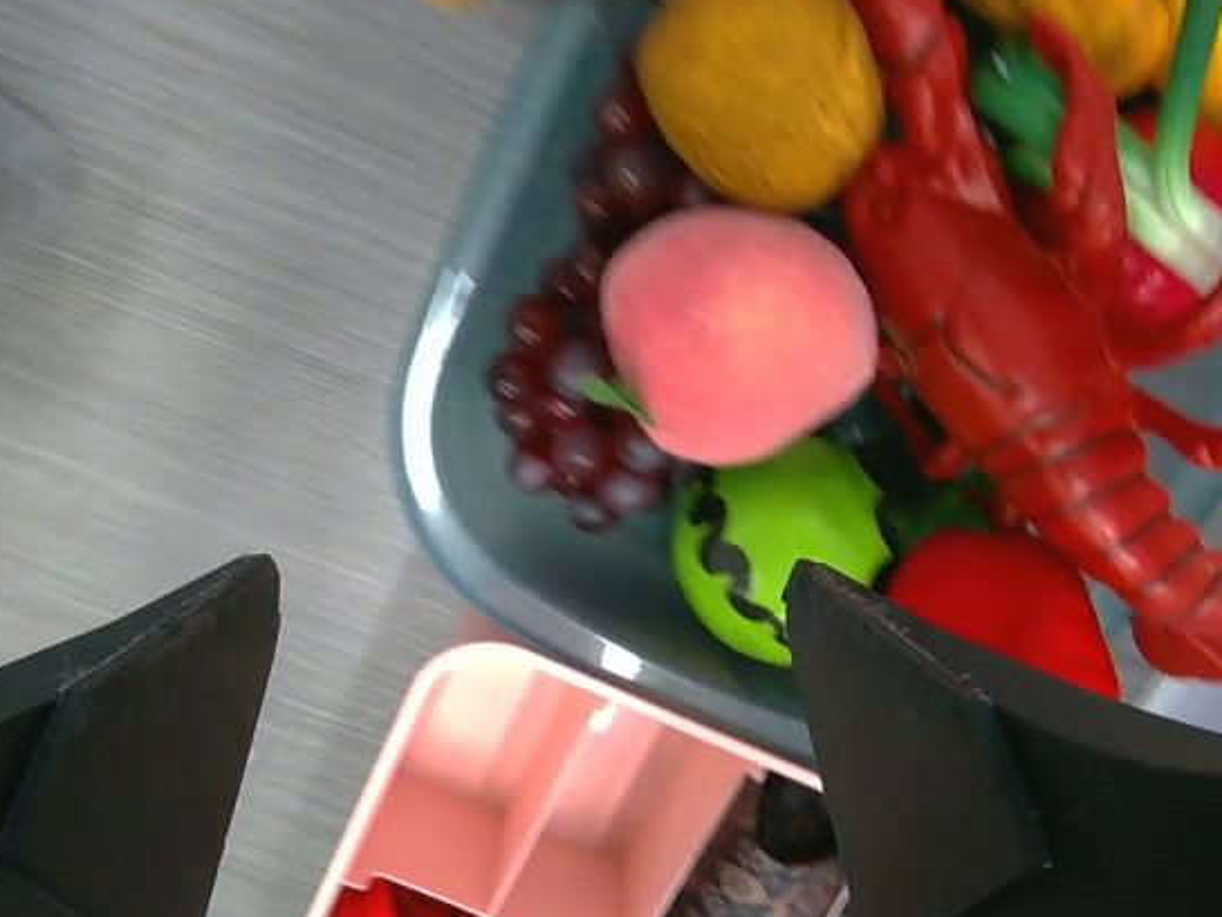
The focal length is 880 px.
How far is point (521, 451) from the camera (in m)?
0.31
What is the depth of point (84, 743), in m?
0.09
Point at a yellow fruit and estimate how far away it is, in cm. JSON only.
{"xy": [756, 68], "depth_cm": 21.5}
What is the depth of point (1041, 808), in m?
0.07
